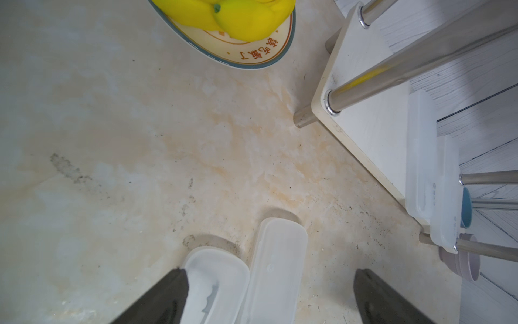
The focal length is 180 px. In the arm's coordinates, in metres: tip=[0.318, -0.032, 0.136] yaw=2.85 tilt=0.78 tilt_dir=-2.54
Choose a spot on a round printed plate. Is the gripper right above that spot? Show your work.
Round printed plate: at (238, 54)
Spot straight below the gripper: (206, 232)
Error right in the picture ≈ 0.027 m
Error up in the picture ≈ 0.195 m
Picture right, in the arm's axes = (cos(yaw), sin(yaw)) = (cos(2.85), sin(2.85)) = (-0.958, 0.287)
Picture up, in the arm's axes = (-sin(yaw), cos(yaw)) = (-0.287, -0.958)
Move = error right × picture right + error up × picture up = 0.027 × (-0.958, 0.287) + 0.195 × (-0.287, -0.958) = (-0.082, -0.179) m
Goal = tip + move = (0.318, -0.032) + (-0.082, -0.179) = (0.236, -0.211) m
Distance to move = √((-0.082)² + (-0.179)²) = 0.197 m
Lined up (within 0.02 m)? 0.197 ≥ 0.02, so no
